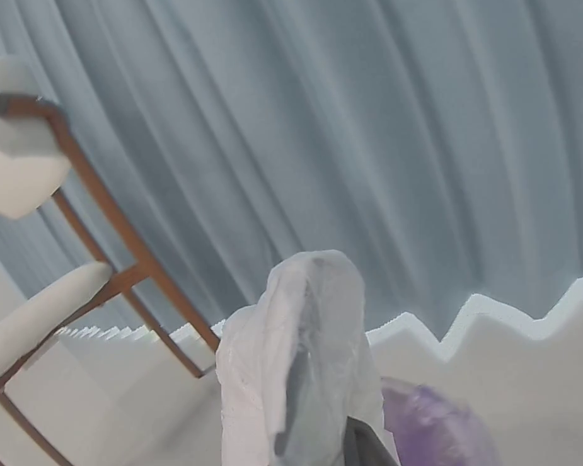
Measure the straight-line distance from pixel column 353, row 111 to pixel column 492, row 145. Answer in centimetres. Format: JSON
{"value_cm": 19.5}
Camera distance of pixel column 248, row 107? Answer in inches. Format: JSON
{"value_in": 20.9}
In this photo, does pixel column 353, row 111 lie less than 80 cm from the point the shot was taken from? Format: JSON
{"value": true}
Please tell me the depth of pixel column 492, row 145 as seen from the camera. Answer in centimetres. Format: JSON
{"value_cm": 38.4}
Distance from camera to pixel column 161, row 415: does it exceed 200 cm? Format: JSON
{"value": false}
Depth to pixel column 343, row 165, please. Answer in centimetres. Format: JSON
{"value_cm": 56.8}
